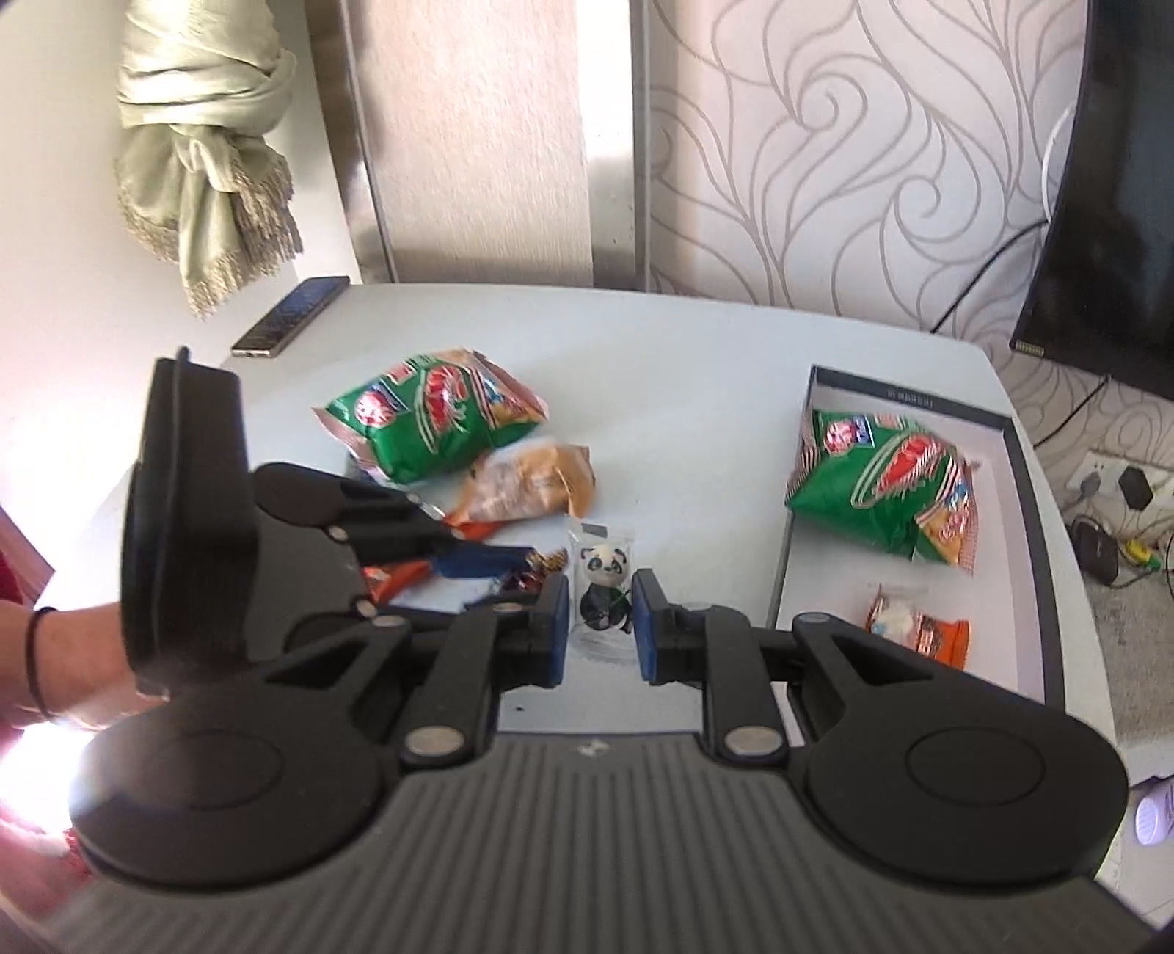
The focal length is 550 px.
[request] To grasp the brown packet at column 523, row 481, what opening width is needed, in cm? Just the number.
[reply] 4.2
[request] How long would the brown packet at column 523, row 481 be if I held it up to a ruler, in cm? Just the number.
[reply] 7.8
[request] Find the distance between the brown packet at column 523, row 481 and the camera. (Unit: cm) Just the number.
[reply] 30.4
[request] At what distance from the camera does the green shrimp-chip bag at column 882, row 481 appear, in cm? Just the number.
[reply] 25.4
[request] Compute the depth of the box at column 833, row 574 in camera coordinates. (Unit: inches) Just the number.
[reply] 11.4
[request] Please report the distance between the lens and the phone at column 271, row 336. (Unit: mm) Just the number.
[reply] 514
